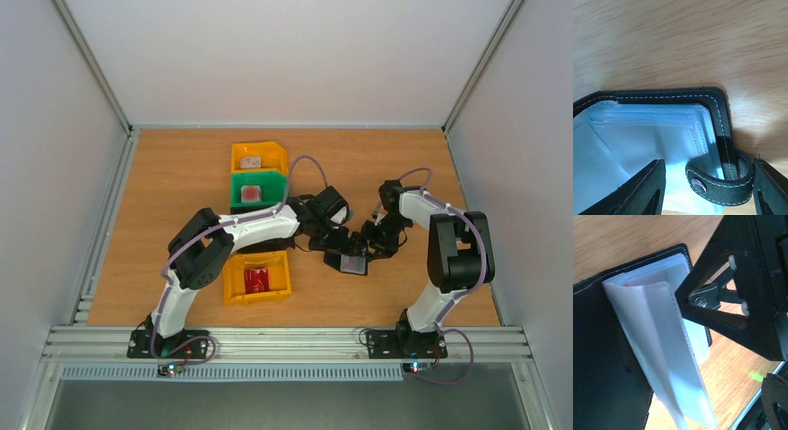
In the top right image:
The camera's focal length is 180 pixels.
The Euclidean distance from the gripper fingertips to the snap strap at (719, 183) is 1.4 cm.
